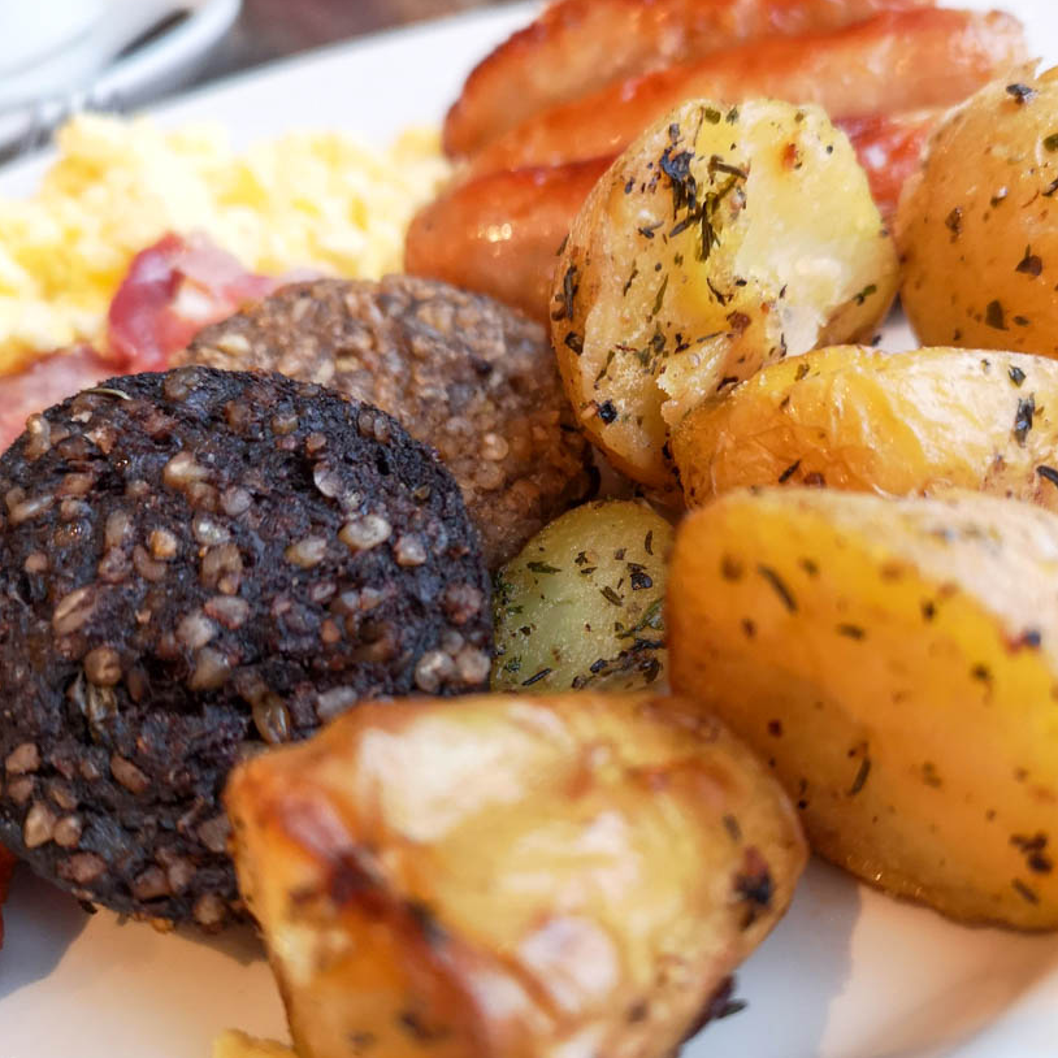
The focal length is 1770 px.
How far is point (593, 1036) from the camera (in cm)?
15.3
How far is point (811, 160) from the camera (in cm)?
20.9
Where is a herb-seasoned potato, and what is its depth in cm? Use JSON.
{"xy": [498, 931], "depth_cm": 15.1}
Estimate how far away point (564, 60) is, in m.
0.29
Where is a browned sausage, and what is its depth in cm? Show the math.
Location: (784, 74)
Opposite edges: (475, 159), (1023, 33)
Apparent span = sqrt((1023 - 475)^2 + (159 - 33)^2) = 562 px
True span ≈ 8.4 cm
Depth = focal length * true span / apparent span = 1770 * 8.4 / 562 = 26.5 cm
